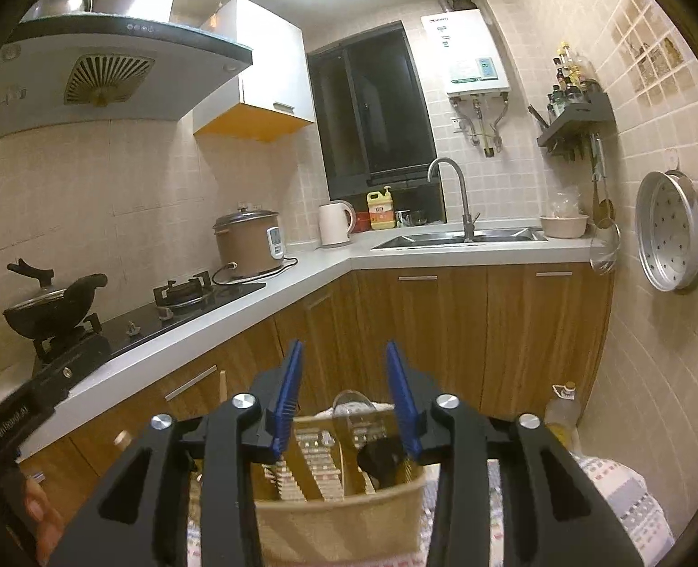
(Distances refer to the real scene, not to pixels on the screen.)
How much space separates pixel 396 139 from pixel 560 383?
1758mm

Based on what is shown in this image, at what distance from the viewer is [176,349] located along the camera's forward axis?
46.8 cm

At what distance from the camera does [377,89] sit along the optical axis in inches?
65.47

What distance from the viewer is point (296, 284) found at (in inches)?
32.93

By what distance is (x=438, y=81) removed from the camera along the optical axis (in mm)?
1364

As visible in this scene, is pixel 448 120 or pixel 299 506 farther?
pixel 448 120

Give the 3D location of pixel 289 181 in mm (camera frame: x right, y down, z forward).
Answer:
(-424, -731, 1872)

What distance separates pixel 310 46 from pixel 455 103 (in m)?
1.251

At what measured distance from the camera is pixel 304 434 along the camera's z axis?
0.189 meters

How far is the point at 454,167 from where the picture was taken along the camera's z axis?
1.419 metres

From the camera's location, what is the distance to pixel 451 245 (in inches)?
42.81

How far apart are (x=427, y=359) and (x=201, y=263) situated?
1.180 metres

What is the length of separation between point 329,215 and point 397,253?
0.817 metres

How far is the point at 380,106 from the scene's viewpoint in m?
1.699

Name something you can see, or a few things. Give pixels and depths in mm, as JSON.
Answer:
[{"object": "bottle", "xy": [561, 413], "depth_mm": 824}, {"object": "black utensil", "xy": [382, 456], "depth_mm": 159}]

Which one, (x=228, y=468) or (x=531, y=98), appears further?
(x=531, y=98)

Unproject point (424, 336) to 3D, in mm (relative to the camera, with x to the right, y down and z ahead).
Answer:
(322, 227, 1148)

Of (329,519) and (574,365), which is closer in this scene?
(329,519)
